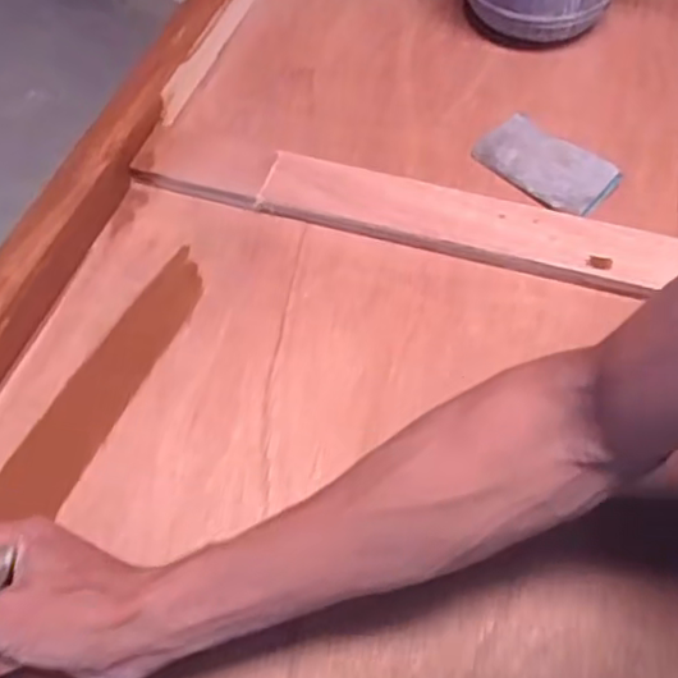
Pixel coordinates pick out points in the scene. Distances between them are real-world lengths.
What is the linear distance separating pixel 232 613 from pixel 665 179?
0.48 metres

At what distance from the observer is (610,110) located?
66.2 centimetres

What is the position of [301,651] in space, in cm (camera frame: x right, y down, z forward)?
(-1.9, 18.1, 47.4)

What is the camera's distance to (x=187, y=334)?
0.59 m

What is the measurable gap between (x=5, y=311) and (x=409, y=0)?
47.3 cm

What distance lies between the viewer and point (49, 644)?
1.284ft

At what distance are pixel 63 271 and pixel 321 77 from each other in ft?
0.96

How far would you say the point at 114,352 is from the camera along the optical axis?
0.59 metres

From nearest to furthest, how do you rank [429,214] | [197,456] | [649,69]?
[197,456], [429,214], [649,69]

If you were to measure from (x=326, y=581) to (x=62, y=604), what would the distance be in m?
0.12

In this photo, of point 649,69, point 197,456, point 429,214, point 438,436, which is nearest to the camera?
point 438,436

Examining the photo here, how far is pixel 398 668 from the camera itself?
18.31 inches

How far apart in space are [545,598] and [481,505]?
5.83 inches

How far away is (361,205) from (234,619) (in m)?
0.33

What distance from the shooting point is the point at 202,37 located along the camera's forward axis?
2.363ft

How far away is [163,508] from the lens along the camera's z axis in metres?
0.52

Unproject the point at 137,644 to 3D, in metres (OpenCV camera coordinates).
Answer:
(-0.093, 0.143, 0.396)

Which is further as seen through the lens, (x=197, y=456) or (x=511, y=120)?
(x=511, y=120)

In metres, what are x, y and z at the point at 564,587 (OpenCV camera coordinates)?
(0.141, 0.154, 0.478)

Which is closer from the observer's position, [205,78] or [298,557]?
[298,557]

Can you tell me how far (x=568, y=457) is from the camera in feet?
1.18

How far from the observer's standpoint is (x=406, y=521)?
1.215ft

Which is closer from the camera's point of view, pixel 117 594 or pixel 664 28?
pixel 117 594
